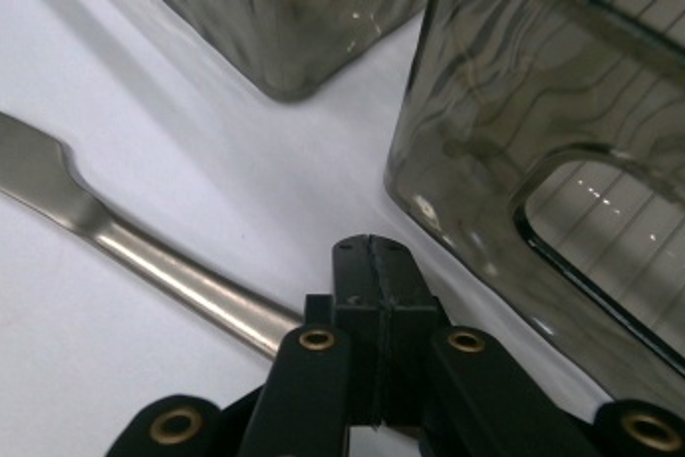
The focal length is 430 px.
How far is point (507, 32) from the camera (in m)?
0.061
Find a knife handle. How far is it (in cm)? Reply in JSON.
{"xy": [243, 312], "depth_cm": 11.0}
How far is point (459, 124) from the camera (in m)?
0.082
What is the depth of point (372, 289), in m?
0.077
